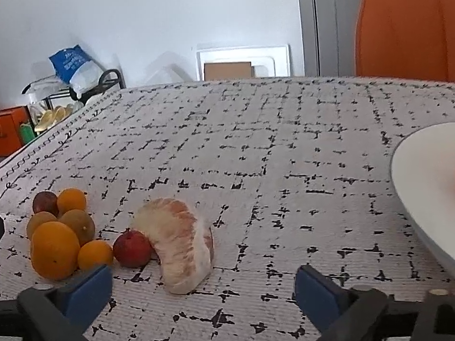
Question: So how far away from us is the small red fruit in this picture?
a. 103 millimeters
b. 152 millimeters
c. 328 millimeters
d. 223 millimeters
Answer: d

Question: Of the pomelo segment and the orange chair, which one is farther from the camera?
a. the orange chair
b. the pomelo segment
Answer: a

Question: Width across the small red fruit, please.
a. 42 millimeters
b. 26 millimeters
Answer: b

